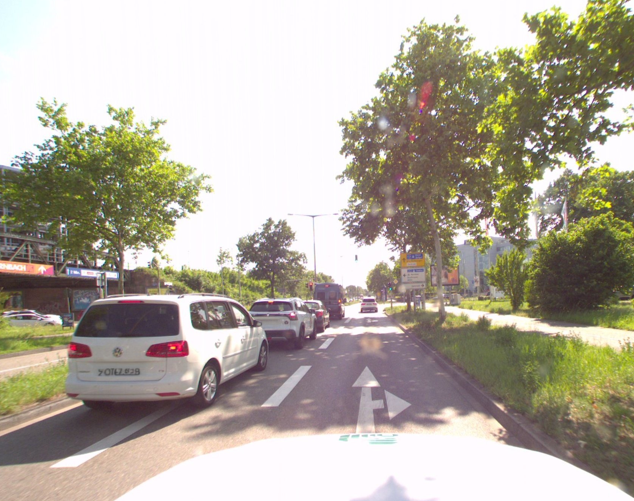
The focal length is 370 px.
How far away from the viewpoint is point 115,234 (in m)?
23.2

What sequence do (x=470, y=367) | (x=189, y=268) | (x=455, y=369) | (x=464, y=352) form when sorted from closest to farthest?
(x=470, y=367), (x=455, y=369), (x=464, y=352), (x=189, y=268)

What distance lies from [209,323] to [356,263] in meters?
32.5

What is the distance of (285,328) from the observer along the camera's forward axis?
1074 centimetres

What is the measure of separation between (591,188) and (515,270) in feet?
73.1

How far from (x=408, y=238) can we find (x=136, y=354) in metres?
30.9

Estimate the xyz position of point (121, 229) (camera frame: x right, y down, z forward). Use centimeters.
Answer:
(-1110, -107, 2319)

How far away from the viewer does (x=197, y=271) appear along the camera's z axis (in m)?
60.3

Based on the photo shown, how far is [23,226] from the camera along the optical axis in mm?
21698

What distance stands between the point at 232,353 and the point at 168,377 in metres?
1.54

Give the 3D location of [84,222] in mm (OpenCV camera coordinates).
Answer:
(-13667, -1509, 24265)

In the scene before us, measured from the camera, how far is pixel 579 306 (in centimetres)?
1802

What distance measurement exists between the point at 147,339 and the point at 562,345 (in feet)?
24.4

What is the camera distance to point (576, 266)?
1752cm

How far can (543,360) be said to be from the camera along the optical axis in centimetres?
563

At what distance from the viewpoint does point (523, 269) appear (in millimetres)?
26470

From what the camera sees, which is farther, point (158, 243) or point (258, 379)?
point (158, 243)

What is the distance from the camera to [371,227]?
99.5ft

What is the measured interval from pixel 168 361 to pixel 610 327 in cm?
1567

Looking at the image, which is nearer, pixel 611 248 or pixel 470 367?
pixel 470 367

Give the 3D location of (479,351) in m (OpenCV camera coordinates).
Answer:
(3.45, 2.07, 7.16)

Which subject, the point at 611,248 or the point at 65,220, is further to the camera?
the point at 65,220

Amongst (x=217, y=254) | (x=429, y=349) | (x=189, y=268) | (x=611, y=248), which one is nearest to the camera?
(x=429, y=349)
